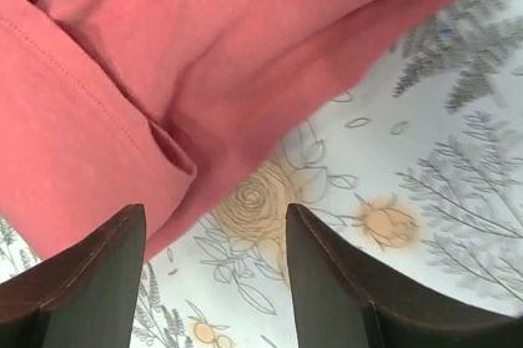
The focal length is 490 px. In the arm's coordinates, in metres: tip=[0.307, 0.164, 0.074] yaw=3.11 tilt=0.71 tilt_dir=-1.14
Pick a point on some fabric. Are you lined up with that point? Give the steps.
Fabric: at (106, 28)
Where the gripper would land if lowered straight down: (269, 164)
Offset right in the picture ≈ -0.065 m
Offset up in the picture ≈ 0.055 m
Picture right, in the arm's axes = (cos(yaw), sin(yaw)) = (cos(3.11), sin(3.11)) = (-1.000, 0.032)
Picture up, in the arm's axes = (-sin(yaw), cos(yaw)) = (-0.032, -1.000)
Move = offset right * picture right + offset up * picture up = -0.065 * (-1.000, 0.032) + 0.055 * (-0.032, -1.000) = (0.063, -0.057) m
Target = tip + move = (0.307, 0.164) + (0.063, -0.057) = (0.370, 0.107) m
Distance to move = sqrt(0.063^2 + (-0.057)^2) = 0.085 m
Lined up (within 0.02 m)? 0.085 >= 0.02, so no
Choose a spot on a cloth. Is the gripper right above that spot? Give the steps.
Cloth: at (522, 246)
Where the gripper would land if lowered straight down: (269, 164)
Offset right in the picture ≈ 0.095 m
Offset up in the picture ≈ -0.021 m
Picture right, in the arm's axes = (cos(yaw), sin(yaw)) = (cos(3.11), sin(3.11)) = (-1.000, 0.032)
Picture up, in the arm's axes = (-sin(yaw), cos(yaw)) = (-0.032, -1.000)
Move = offset right * picture right + offset up * picture up = 0.095 * (-1.000, 0.032) + (-0.021) * (-0.032, -1.000) = (-0.094, 0.024) m
Target = tip + move = (0.307, 0.164) + (-0.094, 0.024) = (0.213, 0.188) m
Distance to move = sqrt((-0.094)^2 + 0.024^2) = 0.097 m
Lined up (within 0.02 m)? 0.097 >= 0.02, so no
